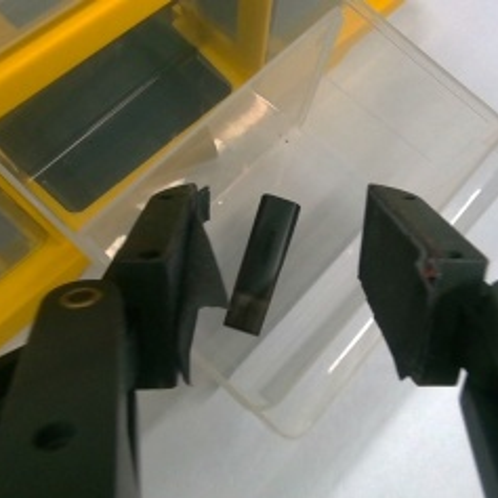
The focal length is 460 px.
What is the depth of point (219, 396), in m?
0.209
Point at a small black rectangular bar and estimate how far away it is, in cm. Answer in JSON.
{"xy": [263, 265], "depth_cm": 19.5}
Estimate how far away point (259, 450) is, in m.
0.203
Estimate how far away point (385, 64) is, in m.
0.270
